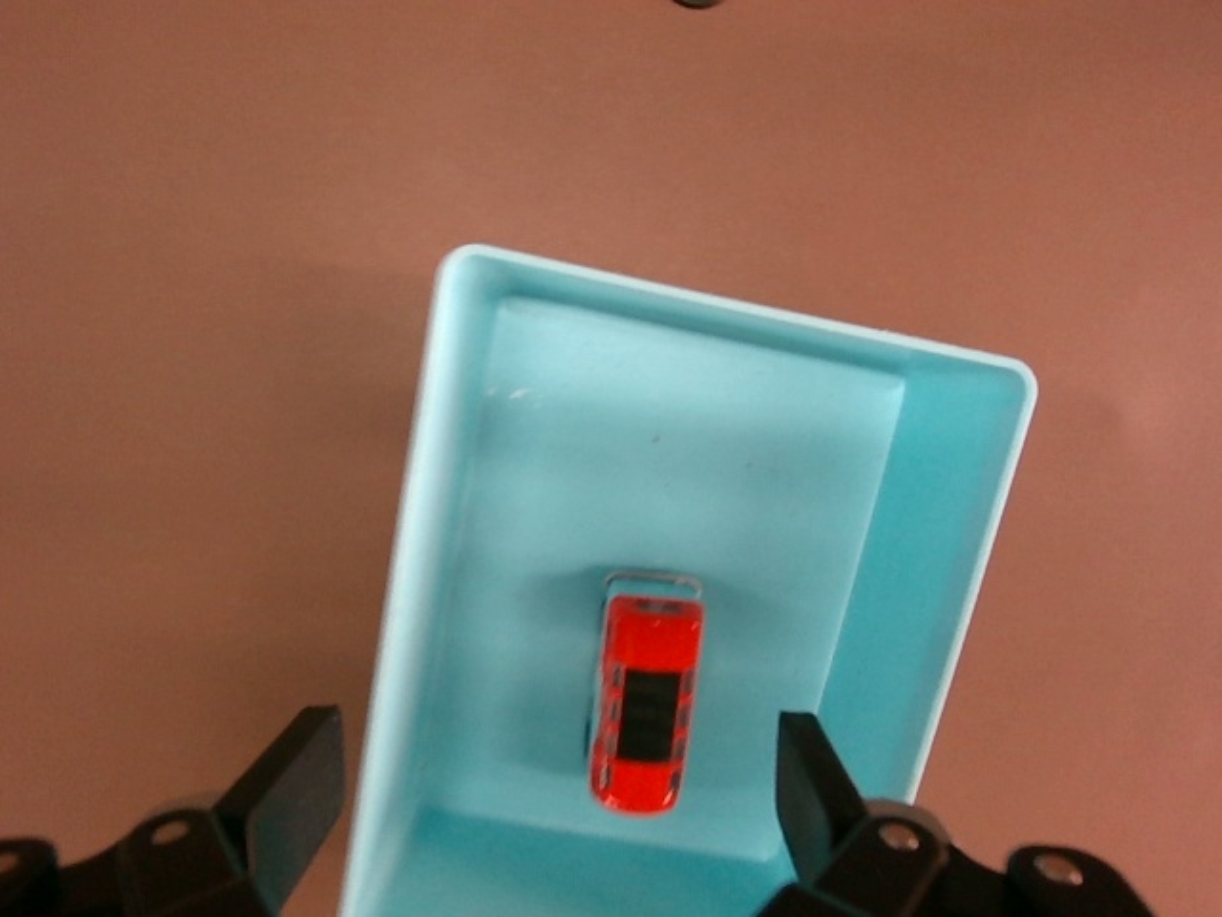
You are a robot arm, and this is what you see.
open gripper how much for the bus (cm)? Roughly 4.8cm
Give an estimate of the overall length of the bus. I need it in cm. Roughly 11.9cm
Estimate the distance from the camera to the bus. I need it in cm. Roughly 35.7cm
What's the spatial distance between the bus seen at (650, 702) and the box seen at (411, 574) (cm)? Roughly 13.0cm
Looking at this photo, what's the depth of the box (cm)? Roughly 32.3cm
